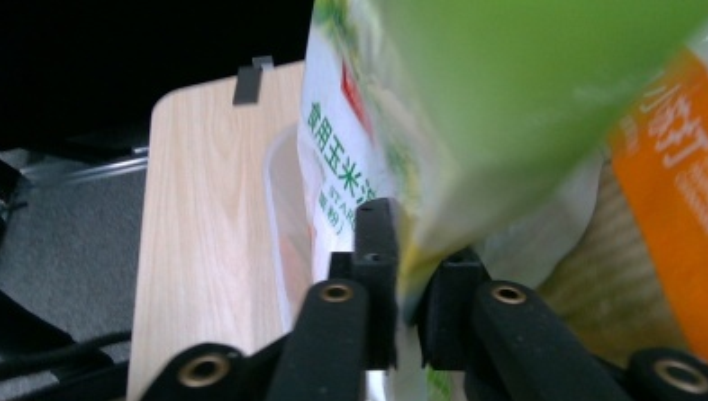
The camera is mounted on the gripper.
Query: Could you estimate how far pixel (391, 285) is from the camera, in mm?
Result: 76mm
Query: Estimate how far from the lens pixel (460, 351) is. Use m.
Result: 0.077m
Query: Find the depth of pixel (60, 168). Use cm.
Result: 115.9cm
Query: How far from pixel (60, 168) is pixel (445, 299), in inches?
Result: 55.2in
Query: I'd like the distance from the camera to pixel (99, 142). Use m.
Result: 1.127m
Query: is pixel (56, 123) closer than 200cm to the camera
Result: Yes
